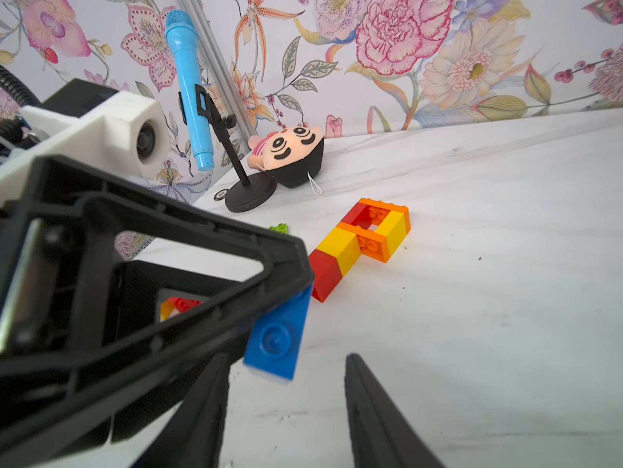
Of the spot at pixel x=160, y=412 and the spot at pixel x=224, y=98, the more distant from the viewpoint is the spot at pixel x=224, y=98.
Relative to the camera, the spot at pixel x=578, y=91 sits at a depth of 41.2 cm.
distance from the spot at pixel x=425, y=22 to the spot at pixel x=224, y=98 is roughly 49.8 cm
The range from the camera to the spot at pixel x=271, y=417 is 22.6 cm.
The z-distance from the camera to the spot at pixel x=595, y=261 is 24.6 cm.
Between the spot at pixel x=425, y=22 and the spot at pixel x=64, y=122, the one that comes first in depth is the spot at pixel x=64, y=122.
